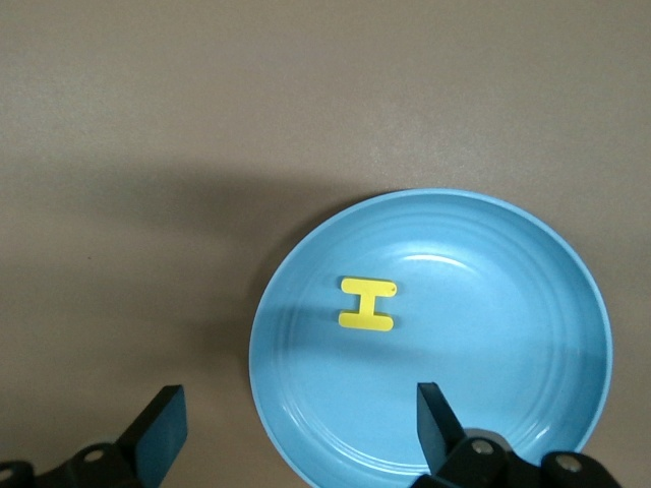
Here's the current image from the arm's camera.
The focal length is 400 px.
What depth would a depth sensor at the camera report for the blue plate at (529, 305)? The distance from the camera to the blue plate at (529, 305) is 22.5 centimetres.
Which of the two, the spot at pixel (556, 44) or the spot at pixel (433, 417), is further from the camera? When the spot at pixel (556, 44) and the spot at pixel (433, 417) are compared by camera distance, the farther is the spot at pixel (556, 44).
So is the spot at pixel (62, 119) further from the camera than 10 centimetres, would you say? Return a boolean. true
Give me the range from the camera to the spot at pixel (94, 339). From where the picture was taken, the spot at pixel (94, 339) is about 24.6 centimetres away.
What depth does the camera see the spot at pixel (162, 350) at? The z-distance from the camera to the spot at pixel (162, 350) is 24.5 centimetres.
